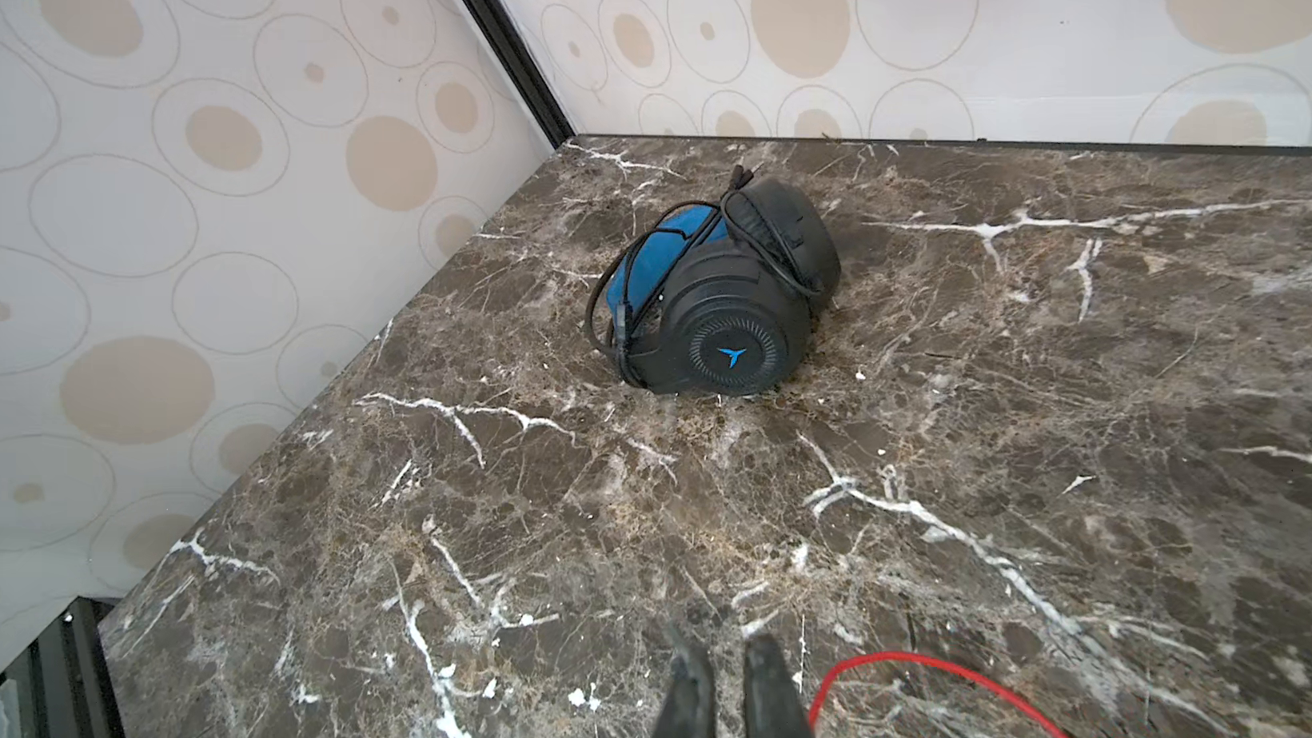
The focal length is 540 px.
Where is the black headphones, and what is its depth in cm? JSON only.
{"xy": [719, 288], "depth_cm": 32.4}
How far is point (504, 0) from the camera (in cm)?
70.1
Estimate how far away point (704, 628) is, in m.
0.304
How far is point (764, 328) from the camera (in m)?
0.332
